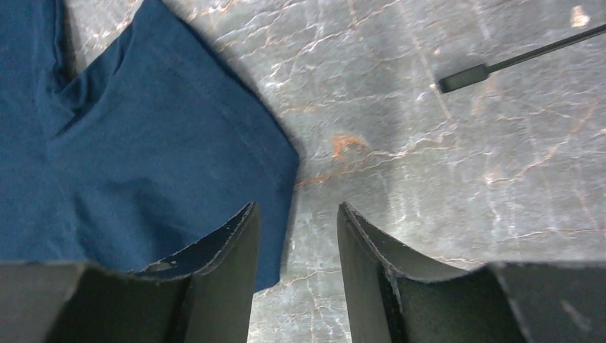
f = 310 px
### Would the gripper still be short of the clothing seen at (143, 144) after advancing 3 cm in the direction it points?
Yes.

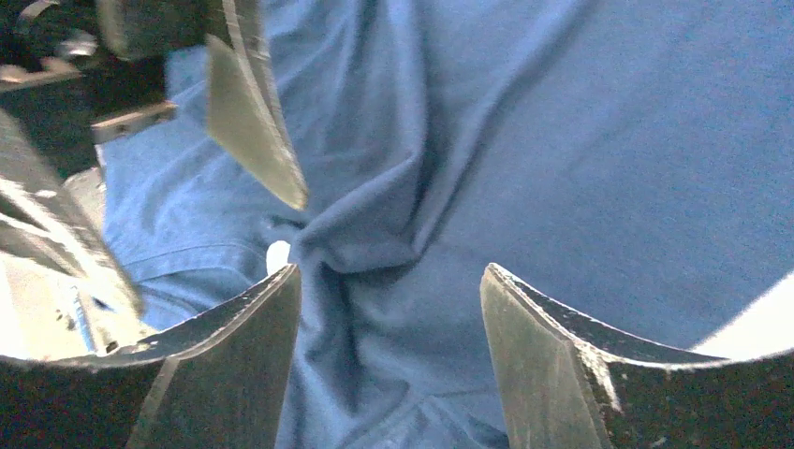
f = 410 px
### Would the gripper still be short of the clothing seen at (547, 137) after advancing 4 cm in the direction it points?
Yes.

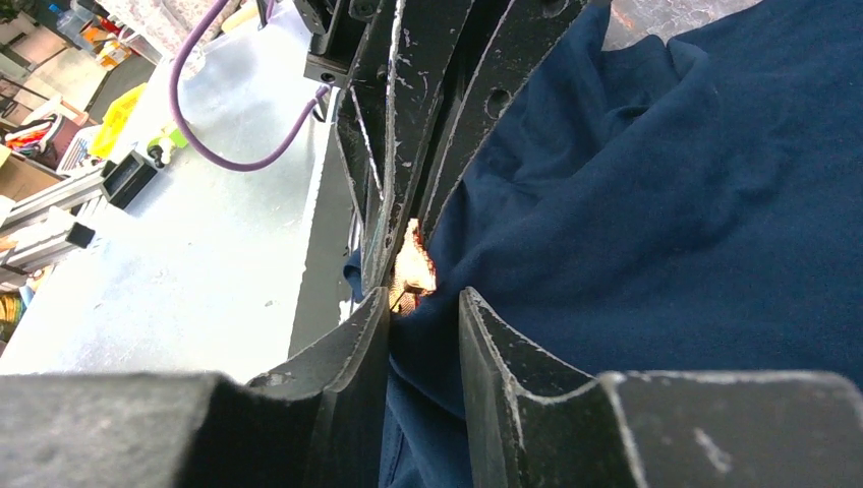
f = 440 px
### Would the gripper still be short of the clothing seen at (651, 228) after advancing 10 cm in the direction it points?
No.

